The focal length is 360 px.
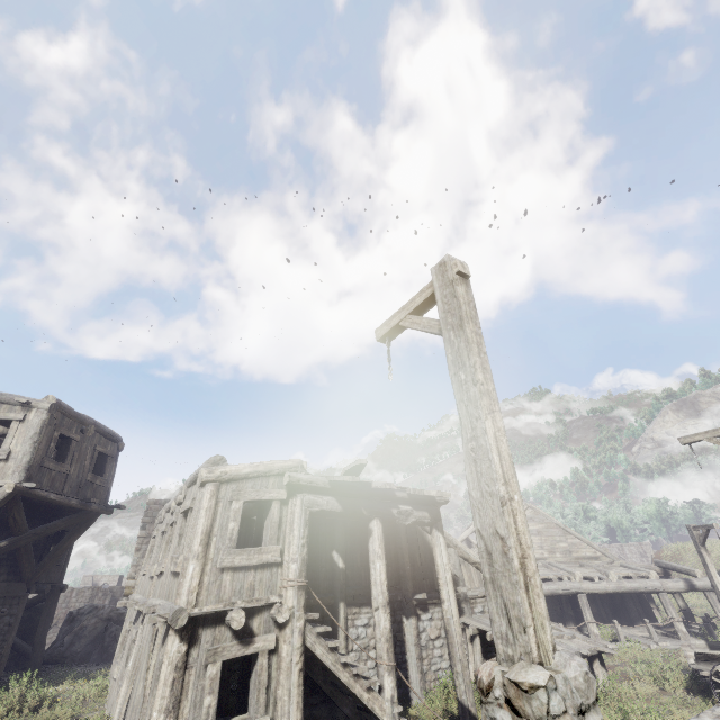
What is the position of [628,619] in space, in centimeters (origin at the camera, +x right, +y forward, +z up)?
(1472, 1975, -1423)

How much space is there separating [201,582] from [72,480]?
31.6ft

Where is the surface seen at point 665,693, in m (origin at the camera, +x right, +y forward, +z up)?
(8.96, 10.56, -9.79)

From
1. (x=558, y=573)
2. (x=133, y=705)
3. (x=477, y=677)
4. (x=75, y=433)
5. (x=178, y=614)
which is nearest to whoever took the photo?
(x=477, y=677)

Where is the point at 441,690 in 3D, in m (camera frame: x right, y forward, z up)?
(2.22, 9.82, -9.01)

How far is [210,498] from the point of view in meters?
7.86

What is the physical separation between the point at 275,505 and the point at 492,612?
6903mm

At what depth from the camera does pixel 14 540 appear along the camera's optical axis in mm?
12039

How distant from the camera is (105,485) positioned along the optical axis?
14992 mm

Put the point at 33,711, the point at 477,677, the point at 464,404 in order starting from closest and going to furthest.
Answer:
the point at 477,677, the point at 464,404, the point at 33,711

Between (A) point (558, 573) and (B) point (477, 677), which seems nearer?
(B) point (477, 677)

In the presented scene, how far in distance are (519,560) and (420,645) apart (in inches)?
433

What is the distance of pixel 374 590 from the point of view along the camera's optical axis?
883 centimetres

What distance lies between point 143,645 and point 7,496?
6537mm

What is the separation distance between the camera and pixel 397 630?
10789 mm

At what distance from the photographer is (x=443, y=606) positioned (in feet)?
31.8

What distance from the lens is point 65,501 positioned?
12.8 m

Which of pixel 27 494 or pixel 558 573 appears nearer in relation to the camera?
pixel 27 494

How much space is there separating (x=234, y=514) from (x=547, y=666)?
7084 mm

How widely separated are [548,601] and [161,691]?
19157 millimetres

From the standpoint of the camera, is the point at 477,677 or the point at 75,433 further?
the point at 75,433

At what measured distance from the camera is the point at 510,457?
3006 mm

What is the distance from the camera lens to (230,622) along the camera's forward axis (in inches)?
266
